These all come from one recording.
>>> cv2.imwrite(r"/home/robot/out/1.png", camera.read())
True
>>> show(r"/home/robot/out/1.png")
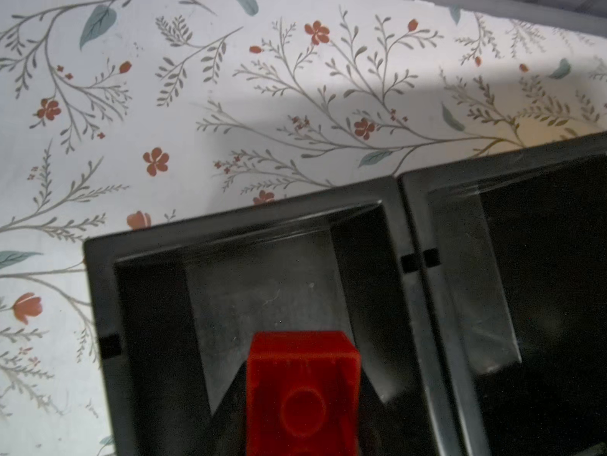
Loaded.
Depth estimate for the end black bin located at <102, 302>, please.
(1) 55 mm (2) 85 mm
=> 2
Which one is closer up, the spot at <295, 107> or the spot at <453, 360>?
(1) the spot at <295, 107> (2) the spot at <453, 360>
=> 2
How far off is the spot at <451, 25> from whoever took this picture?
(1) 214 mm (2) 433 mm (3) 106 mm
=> 1
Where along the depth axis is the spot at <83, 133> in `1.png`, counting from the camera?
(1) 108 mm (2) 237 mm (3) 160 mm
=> 3
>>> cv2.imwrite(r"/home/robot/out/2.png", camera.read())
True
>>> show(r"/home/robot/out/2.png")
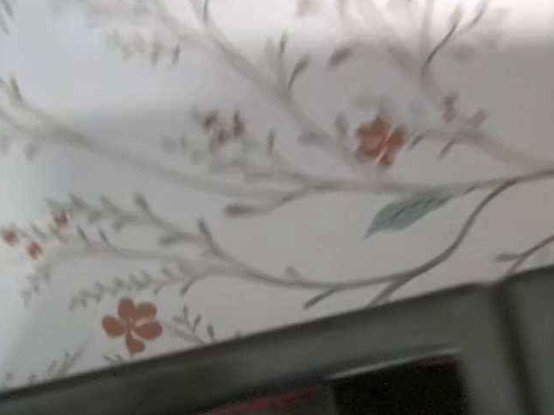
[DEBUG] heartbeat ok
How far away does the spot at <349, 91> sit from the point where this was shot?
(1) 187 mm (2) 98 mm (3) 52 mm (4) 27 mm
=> 1
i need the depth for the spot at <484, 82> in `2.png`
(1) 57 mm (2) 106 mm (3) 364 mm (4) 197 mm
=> 4
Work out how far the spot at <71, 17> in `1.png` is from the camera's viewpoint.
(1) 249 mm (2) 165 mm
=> 2
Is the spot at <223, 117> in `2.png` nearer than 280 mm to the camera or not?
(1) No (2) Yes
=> 2
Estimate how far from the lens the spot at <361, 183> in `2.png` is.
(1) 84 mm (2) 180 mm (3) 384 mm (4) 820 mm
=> 2
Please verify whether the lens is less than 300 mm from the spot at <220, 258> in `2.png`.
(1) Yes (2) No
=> 1
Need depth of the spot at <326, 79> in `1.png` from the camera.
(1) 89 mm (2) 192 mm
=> 2
